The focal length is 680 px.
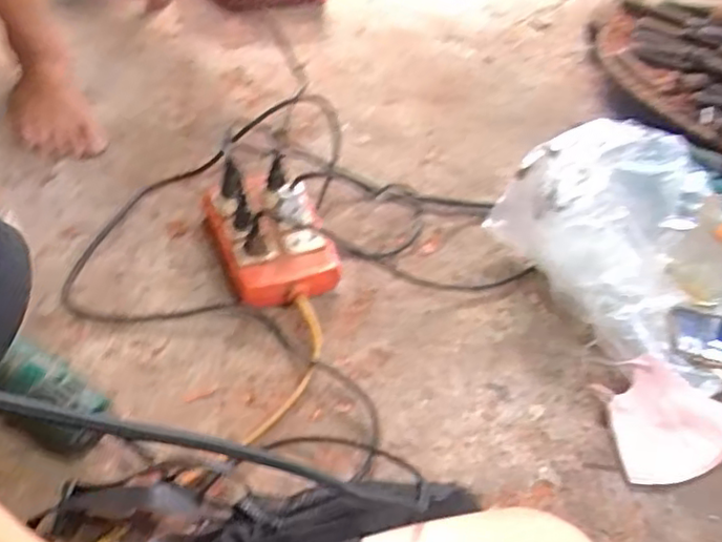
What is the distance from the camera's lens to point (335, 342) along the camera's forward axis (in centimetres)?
69.0

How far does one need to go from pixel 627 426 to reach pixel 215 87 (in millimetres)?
723

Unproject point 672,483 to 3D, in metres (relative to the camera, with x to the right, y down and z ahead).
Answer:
(0.275, 0.188, 0.585)

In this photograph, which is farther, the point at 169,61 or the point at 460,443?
the point at 169,61

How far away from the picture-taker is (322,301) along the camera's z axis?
735 mm

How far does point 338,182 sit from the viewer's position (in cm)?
81.7

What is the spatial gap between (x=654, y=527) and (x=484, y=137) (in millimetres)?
578

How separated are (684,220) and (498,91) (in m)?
0.426

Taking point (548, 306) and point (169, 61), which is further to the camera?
point (169, 61)

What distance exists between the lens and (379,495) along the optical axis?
497mm

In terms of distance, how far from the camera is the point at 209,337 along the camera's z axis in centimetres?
67.2

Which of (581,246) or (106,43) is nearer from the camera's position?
(581,246)

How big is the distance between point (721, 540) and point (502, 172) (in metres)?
0.517

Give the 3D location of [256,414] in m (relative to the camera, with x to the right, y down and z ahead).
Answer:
(-0.094, 0.130, 0.626)

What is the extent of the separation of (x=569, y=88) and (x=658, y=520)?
0.696 m

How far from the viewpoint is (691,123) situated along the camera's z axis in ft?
2.897

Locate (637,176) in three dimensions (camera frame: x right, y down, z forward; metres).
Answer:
(0.295, -0.100, 0.709)

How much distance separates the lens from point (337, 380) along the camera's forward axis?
64.2 centimetres

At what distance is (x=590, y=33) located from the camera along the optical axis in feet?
3.669

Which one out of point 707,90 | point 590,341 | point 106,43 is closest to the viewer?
point 590,341

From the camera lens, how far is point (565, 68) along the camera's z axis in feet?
3.576

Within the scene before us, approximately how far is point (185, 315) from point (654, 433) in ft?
1.504

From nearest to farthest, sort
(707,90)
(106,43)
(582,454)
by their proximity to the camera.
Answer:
(582,454) → (707,90) → (106,43)
